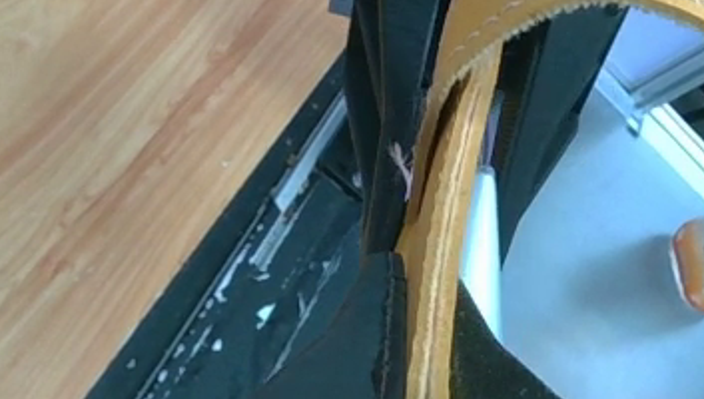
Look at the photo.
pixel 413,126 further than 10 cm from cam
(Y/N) Y
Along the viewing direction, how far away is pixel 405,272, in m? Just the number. 0.124
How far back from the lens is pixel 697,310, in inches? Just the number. 35.4
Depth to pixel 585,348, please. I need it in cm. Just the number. 78.1
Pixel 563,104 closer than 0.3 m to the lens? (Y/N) Y
